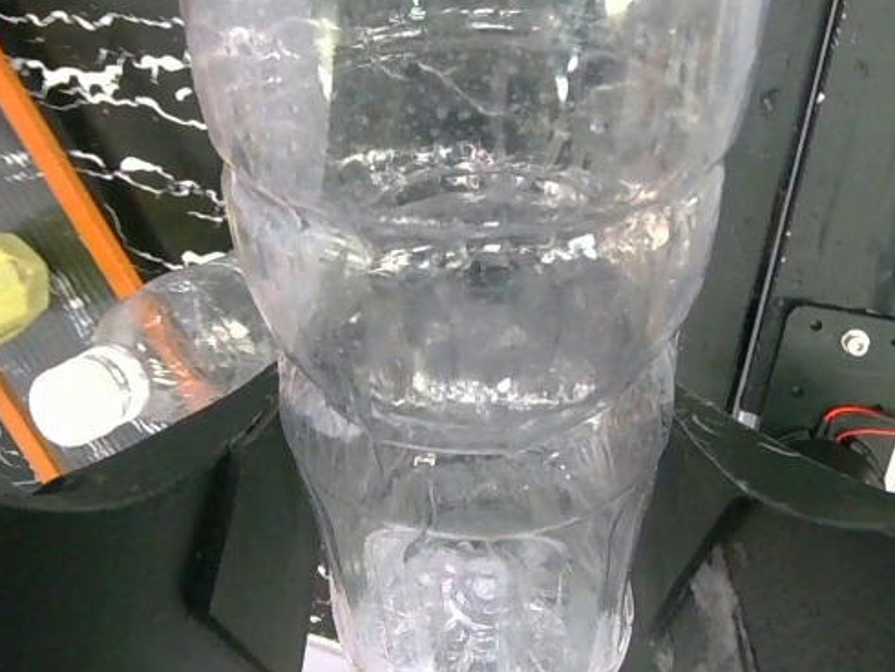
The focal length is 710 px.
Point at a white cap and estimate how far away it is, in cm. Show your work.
Pixel: (90, 395)
Edge pixels: (71, 360), (107, 431)
Size in the image = √((107 - 71)² + (431 - 360)²) = 80 px
Physical size ≈ 3.0 cm
Distance from the camera = focal length × physical size / size in the image = 710 × 3.0 / 80 = 26.6 cm
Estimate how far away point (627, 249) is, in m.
0.07
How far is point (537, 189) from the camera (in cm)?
6.6
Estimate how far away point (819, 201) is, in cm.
36.6
